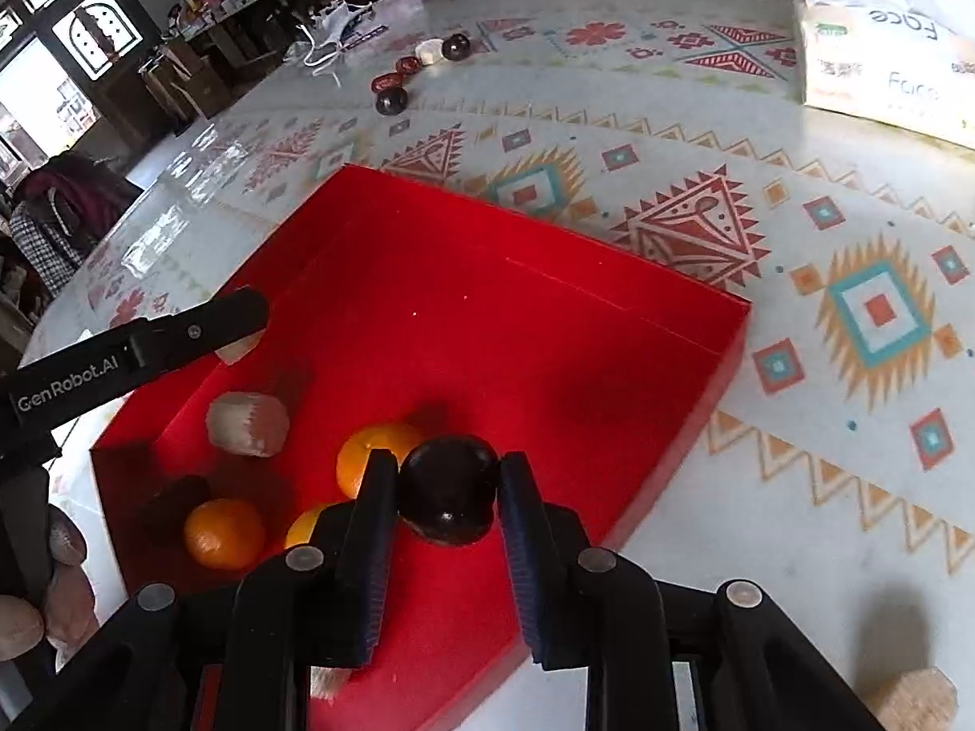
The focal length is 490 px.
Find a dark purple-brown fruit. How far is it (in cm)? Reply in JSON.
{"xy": [449, 490], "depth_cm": 10.4}
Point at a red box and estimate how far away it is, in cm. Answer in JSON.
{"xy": [609, 338], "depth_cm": 17.8}
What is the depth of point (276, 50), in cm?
324.5
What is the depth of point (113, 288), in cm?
44.0
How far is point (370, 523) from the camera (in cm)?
8.7
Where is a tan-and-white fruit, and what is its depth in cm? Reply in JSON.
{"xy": [248, 424], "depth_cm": 19.7}
